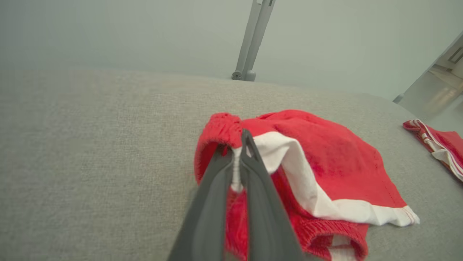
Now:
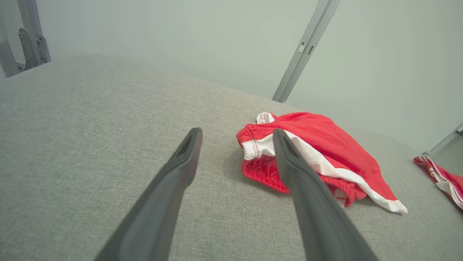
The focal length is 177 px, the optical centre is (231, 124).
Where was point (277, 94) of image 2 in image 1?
[241, 63]
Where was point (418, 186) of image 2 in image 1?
[416, 166]
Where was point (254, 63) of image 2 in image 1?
[204, 27]
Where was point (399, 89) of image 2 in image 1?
[374, 34]
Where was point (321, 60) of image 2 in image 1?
[286, 10]
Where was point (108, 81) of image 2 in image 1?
out of view
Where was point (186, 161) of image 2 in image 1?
moved
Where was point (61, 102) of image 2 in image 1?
out of view
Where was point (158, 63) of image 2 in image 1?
[74, 49]
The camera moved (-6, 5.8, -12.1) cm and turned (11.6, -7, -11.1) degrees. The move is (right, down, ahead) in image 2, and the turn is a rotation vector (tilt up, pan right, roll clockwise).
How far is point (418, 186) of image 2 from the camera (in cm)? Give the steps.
In image 1: (416, 166)
Lens distortion: too large to triangulate
Depth: about 34.4 cm
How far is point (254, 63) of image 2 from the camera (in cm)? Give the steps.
In image 1: (204, 27)
Lens distortion: small
Without the rotation = (204, 27) rotated by (-11.6, 7, 11.1) degrees = (241, 69)
Shift in x = 241 - 254 = -13 px
Pixels from centre = 241 - 231 = 10 px
Depth = (focal length * move right - pixels from centre * move ahead) / shift = (177 * (-6) - 10 * (-12.1)) / (-13) = (-1062 - (-121)) / (-13) = -941 / (-13) = 72.4 cm
